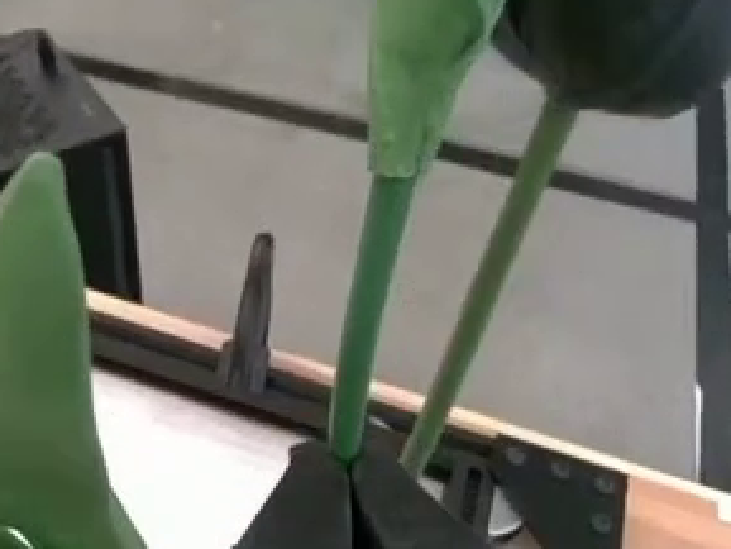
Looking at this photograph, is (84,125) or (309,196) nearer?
(84,125)

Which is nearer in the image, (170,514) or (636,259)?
(170,514)

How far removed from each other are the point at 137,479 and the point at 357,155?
169.1 centimetres

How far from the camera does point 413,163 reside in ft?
0.334

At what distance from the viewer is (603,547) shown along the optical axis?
0.352 metres

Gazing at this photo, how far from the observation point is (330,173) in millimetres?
1944

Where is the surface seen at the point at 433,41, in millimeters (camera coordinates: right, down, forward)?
(7, -26, 97)

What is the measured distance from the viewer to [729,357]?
1.772 m

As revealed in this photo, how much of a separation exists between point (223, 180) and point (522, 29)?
181.4 cm

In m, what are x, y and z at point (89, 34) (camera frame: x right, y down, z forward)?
(-0.748, -0.648, 2.189)

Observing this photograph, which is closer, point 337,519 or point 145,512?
point 337,519

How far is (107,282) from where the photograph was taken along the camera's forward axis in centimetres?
108.9

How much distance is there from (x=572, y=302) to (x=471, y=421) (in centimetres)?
147.3

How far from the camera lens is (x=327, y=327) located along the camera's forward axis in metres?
1.622

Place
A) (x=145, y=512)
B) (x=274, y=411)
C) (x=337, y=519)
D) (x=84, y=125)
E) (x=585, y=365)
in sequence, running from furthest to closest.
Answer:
(x=585, y=365) > (x=84, y=125) > (x=274, y=411) > (x=145, y=512) > (x=337, y=519)

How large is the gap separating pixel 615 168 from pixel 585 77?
2161mm

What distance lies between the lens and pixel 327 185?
191.5cm

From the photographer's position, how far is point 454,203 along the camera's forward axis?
197.8 centimetres

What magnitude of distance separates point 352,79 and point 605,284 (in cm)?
85.5

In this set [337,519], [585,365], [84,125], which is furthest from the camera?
[585,365]

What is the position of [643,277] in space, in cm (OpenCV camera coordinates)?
(60.7, 1.1, 190.5)

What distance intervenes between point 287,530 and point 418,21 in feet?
0.190

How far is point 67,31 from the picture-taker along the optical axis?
7.158 ft
